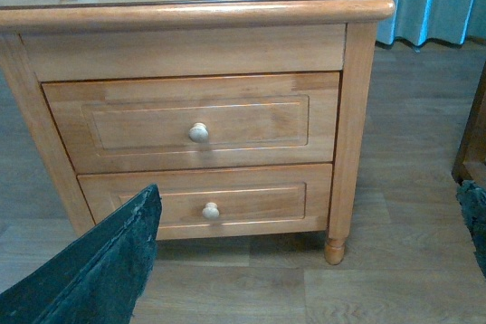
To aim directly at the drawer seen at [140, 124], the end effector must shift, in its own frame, down.
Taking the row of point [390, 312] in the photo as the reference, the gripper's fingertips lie above it.
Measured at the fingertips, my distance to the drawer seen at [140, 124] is 0.42 metres.
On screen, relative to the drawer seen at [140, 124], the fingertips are lower.
